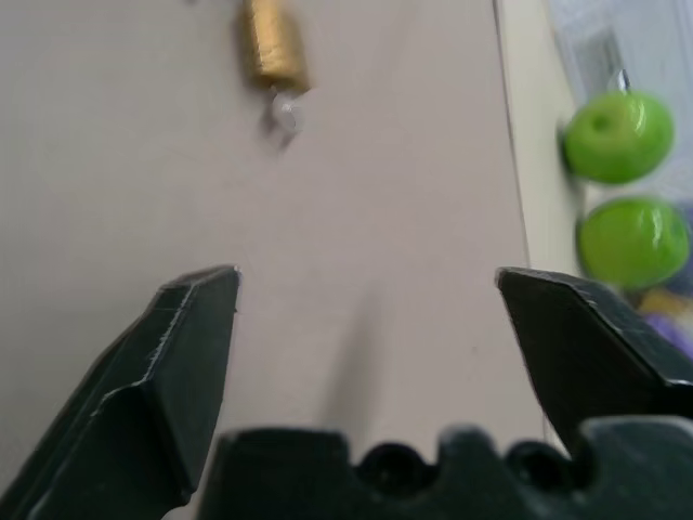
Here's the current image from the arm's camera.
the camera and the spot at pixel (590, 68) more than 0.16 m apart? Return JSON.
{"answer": true}
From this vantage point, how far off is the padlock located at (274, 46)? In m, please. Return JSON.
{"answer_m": 0.137}
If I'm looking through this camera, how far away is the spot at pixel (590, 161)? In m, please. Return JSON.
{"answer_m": 0.315}
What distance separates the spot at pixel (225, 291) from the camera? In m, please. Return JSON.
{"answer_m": 0.092}
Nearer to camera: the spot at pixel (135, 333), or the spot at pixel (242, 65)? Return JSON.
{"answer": "spot at pixel (135, 333)"}
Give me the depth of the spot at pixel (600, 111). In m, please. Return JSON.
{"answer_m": 0.315}
